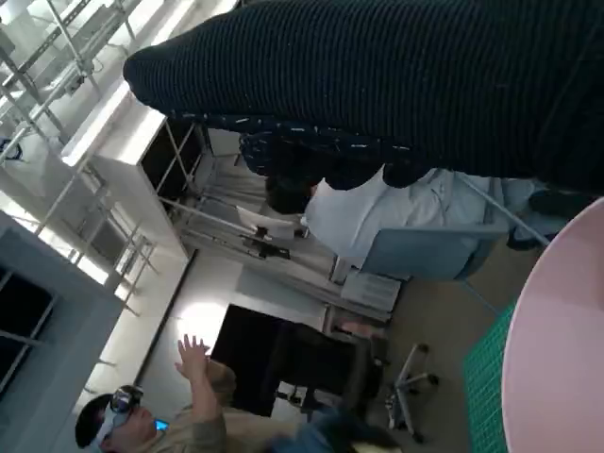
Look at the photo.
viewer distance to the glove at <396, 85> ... 70 mm
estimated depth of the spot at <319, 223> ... 1276 mm
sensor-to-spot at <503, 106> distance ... 65 mm
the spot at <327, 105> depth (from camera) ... 76 mm
